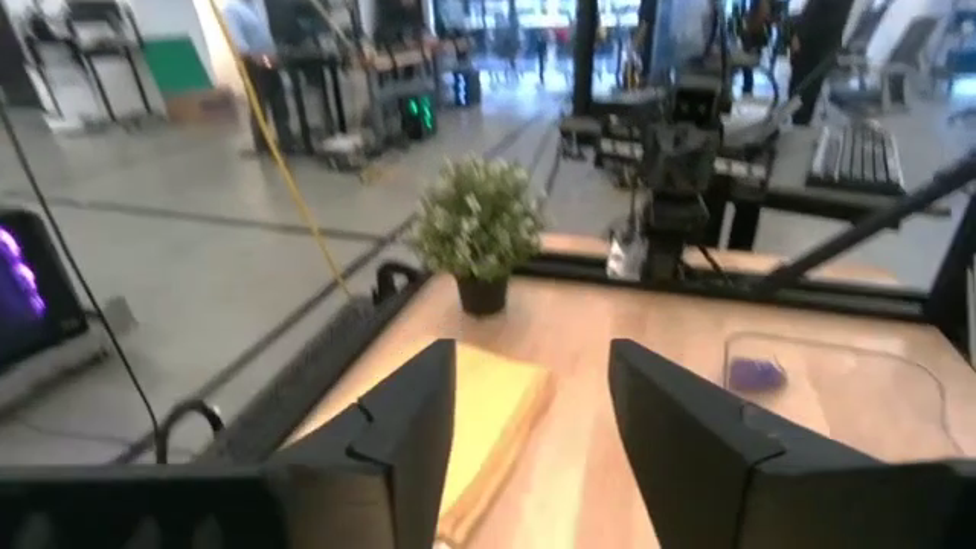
1. Planning a pinch grasp: is the bushy potted plant narrower than the 200 millimetres finger gap? Yes or no?
yes
2. Camera-to-bushy potted plant range?
591 millimetres
